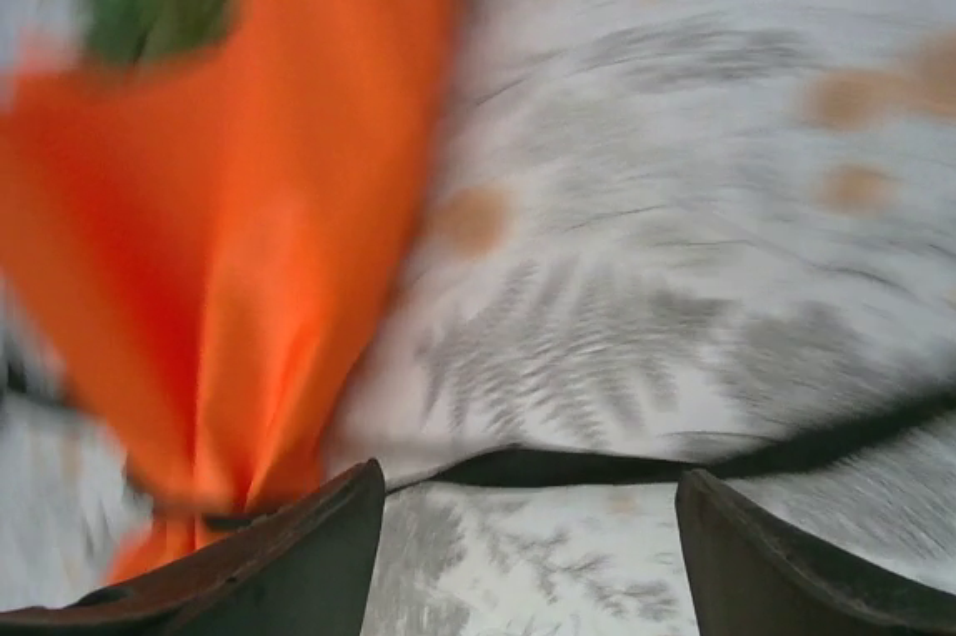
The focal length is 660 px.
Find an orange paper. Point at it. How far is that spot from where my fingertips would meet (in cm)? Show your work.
Where the fingertips would meet: pixel (528, 481), depth ≈ 14.9 cm
Orange paper: pixel (209, 208), depth ≈ 31.7 cm
Forward = object depth - fingertip depth = 31.7 - 14.9 = 16.8 cm
Right of the fingertips ≈ -15.8 cm
Down from the fingertips ≈ -11.1 cm
Distance = √(forward² + right² + down²) = √(16.8² + (-15.8)² + (-11.1)²) = 25.6 cm
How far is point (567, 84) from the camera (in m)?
0.321
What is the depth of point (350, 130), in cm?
29.8
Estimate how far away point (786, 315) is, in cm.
26.8
